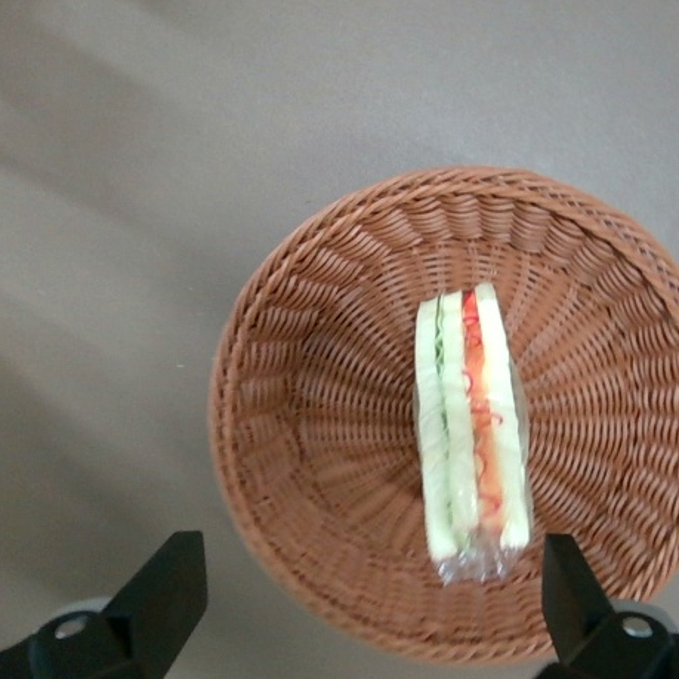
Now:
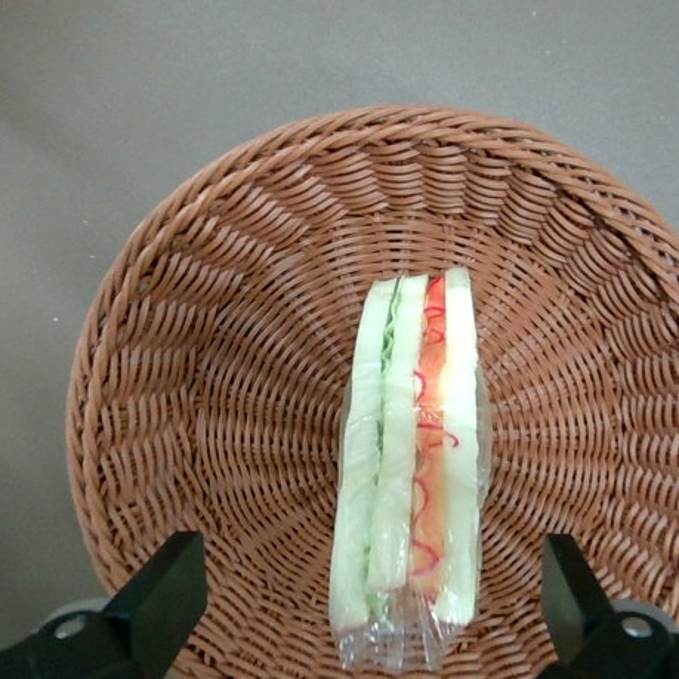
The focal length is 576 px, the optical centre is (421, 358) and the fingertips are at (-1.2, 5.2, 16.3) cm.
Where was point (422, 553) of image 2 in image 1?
[487, 501]
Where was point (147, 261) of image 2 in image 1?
[252, 317]
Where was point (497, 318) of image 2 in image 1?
[521, 315]
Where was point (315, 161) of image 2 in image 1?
[364, 222]
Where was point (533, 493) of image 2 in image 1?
[569, 447]
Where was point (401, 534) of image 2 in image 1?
[471, 491]
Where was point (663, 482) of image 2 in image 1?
[672, 425]
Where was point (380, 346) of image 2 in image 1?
[434, 355]
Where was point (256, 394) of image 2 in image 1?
[342, 401]
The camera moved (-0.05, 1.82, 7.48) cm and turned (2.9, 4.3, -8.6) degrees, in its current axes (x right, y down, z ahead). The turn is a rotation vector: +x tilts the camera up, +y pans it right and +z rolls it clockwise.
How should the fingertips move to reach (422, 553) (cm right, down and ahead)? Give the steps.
In image 1: (487, 501)
Lens distortion: small
With the camera's turn undone = (487, 501) rotated by (-2.9, -4.3, 8.6) degrees = (420, 537)
Shift in y = 537 - 553 = -16 px
Pixels from centre = 537 - 358 = 179 px
Depth = (focal length * move down - pixels from centre * move ahead) / shift = (576 * 1.82 - 179 * 7.48) / (-16) = (1048.32 - 1338.92) / (-16) = -290.6 / (-16) = 18.2 cm
Right of the camera = (x - centre x) * depth / focal length = (422 - 421) * 18.2 / 576 = 0.0 cm
Down from the camera = (y - centre y) * depth / focal length = (553 - 358) * 18.2 / 576 = 6.2 cm
Offset = (right, down, depth) - fingertips = (0.0, 6.2, 18.2) - (-1.2, 5.2, 16.3) = (1.2, 1.0, 1.9) cm
Between the fingers? no
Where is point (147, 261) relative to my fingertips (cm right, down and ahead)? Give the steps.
In image 1: (252, 317)
Lens distortion: small
With the camera's turn undone = (252, 317) rotated by (-2.9, -4.3, 8.6) degrees = (211, 317)
Shift in x = 211 - 147 = 64 px
Pixels from centre = 211 - 421 = -210 px
Depth = (focal length * move right - pixels from centre * move ahead) / shift = (576 * (-0.05) - (-210) * 7.48) / 64 = (-28.8 - (-1570.8)) / 64 = 1542 / 64 = 24.1 cm
Right of the camera = (x - centre x) * depth / focal length = (147 - 421) * 24.1 / 576 = -11.5 cm
Down from the camera = (y - centre y) * depth / focal length = (261 - 358) * 24.1 / 576 = -4.1 cm
Offset = (right, down, depth) - fingertips = (-11.5, -4.1, 24.1) - (-1.2, 5.2, 16.3) = (-10.3, -9.3, 7.8) cm
Between the fingers? no
